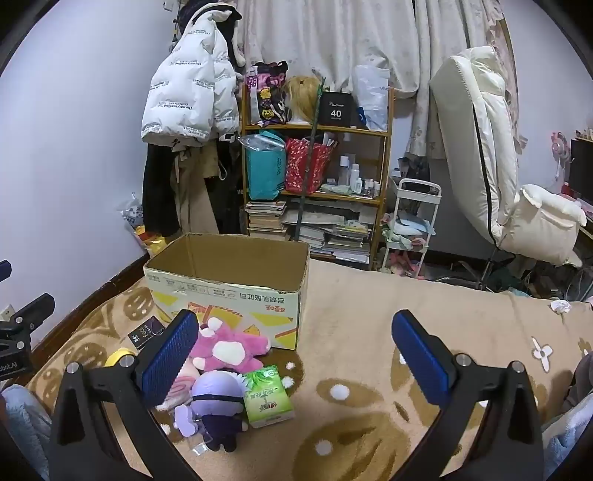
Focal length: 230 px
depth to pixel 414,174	78.6 centimetres
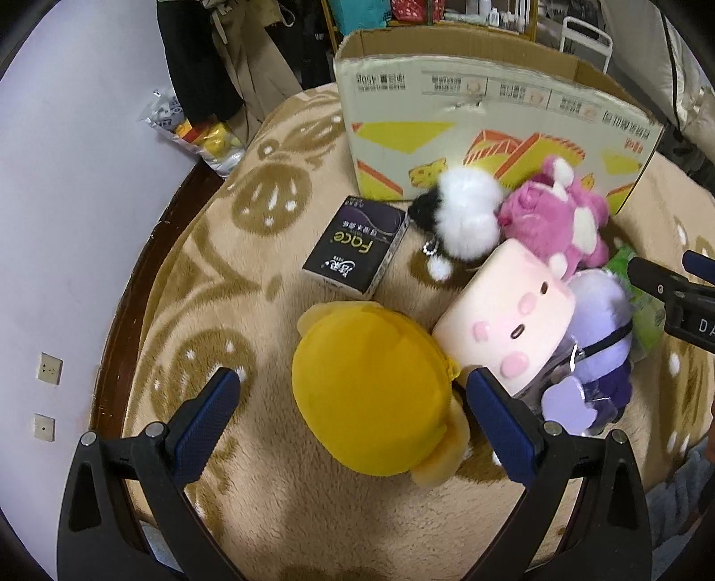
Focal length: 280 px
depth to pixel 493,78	9.9 centimetres
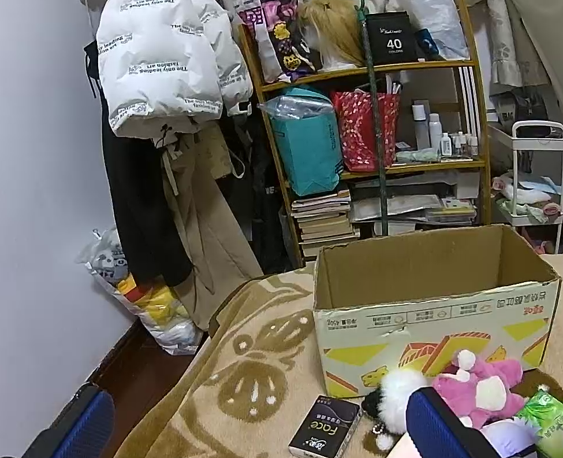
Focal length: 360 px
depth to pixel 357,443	28.0 centimetres
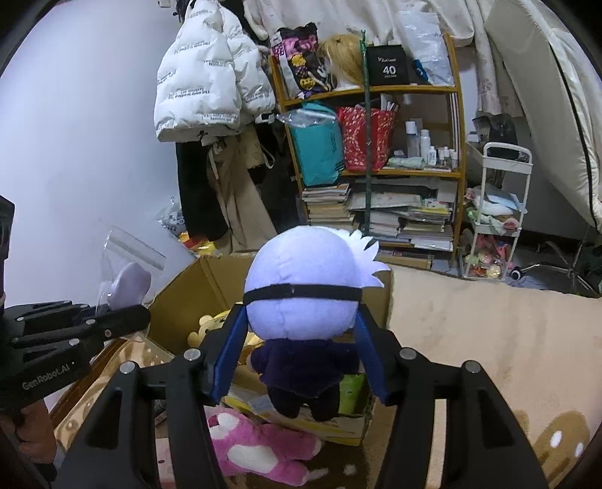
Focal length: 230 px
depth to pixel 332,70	70.6 centimetres
